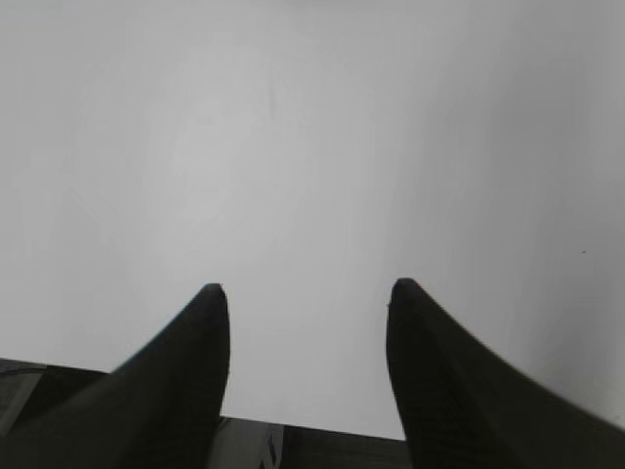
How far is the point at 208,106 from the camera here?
30.8cm

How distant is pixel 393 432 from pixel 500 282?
135mm

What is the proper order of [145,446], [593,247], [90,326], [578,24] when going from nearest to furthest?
[145,446]
[578,24]
[593,247]
[90,326]

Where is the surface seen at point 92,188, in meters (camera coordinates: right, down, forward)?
(-0.150, -0.019, 0.326)

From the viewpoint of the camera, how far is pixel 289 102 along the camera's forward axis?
30.4 centimetres

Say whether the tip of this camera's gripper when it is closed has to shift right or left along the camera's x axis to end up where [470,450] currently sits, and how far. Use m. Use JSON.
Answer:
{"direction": "right", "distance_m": 0.023}

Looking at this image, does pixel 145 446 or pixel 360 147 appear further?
pixel 360 147

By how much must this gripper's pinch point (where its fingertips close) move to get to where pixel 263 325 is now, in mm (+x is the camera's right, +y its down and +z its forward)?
(-35, 52, 219)

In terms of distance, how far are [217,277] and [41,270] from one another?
0.415ft

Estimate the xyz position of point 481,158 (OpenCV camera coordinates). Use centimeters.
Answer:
(10.5, -3.6, 30.3)

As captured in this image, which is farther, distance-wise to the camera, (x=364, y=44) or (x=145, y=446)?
(x=364, y=44)

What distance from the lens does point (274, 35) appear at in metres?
0.295

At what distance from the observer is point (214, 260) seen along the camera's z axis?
331 millimetres

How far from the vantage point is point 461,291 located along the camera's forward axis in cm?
32.3

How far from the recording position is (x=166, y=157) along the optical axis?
31.8 cm

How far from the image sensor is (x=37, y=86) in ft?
1.028

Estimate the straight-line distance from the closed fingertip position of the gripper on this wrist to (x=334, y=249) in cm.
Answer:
20.3

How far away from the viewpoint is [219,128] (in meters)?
0.311

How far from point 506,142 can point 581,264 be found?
95mm

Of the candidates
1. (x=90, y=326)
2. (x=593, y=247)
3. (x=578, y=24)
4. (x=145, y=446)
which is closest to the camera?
(x=145, y=446)

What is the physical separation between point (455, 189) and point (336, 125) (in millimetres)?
87

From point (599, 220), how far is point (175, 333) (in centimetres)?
29.8

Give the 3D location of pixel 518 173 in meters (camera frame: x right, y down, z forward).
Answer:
(0.128, -0.027, 0.303)

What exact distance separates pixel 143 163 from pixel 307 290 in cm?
13.9

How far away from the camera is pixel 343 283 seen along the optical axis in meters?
0.328

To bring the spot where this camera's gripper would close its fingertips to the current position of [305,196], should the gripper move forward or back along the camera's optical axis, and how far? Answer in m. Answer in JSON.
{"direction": "forward", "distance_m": 0.195}

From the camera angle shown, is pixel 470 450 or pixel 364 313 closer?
pixel 470 450
